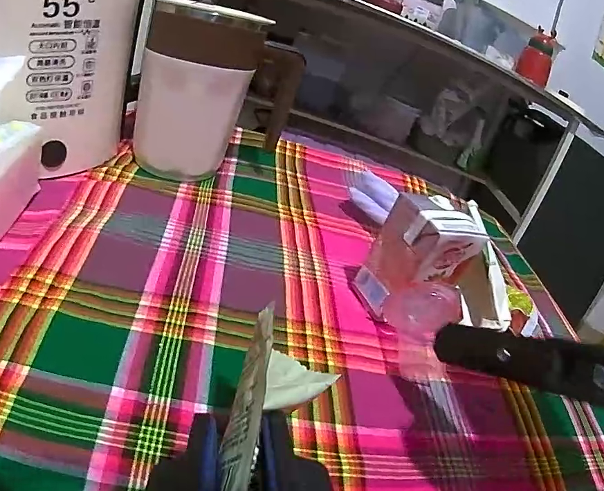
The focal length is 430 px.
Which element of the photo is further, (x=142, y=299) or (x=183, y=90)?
(x=183, y=90)

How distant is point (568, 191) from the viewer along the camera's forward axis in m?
1.230

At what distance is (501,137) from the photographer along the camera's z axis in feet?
4.095

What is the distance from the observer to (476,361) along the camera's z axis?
0.165m

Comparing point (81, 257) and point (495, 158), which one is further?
point (495, 158)

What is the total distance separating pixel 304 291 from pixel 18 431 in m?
0.169

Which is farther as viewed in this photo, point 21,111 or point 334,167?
point 334,167

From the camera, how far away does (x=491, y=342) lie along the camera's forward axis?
0.161m

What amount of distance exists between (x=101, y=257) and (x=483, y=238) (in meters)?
0.214

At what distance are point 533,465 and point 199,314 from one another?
0.659 ft

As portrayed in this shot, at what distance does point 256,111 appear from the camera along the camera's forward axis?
1220mm

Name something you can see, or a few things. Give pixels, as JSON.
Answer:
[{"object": "flat wrapper", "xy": [250, 414]}]

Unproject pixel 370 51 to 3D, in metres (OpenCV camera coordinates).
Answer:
(0.223, -0.593, 1.197)

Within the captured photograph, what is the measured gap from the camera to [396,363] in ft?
0.722

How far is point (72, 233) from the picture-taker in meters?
0.217

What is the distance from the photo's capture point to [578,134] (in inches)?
50.45

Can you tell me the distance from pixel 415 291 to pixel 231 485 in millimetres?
160

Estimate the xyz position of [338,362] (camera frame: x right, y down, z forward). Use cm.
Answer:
(1.9, 5.7, 20.6)
